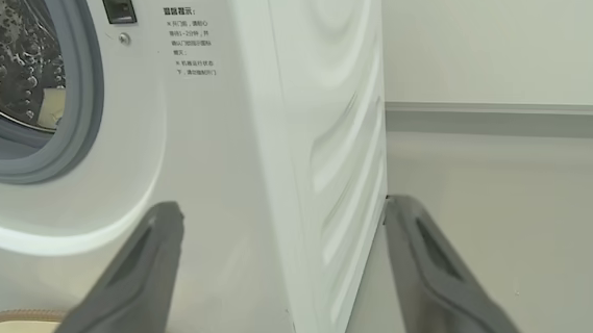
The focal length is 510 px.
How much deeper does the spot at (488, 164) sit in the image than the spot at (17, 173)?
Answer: I'd say 472 millimetres.
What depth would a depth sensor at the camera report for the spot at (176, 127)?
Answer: About 383 millimetres from the camera.
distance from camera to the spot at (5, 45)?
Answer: Roughly 584 millimetres.
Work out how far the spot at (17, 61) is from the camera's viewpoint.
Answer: It's roughly 592 millimetres from the lens.
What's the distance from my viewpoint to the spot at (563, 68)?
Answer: 938 millimetres, roughly.
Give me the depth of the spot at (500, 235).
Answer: Roughly 820 millimetres.
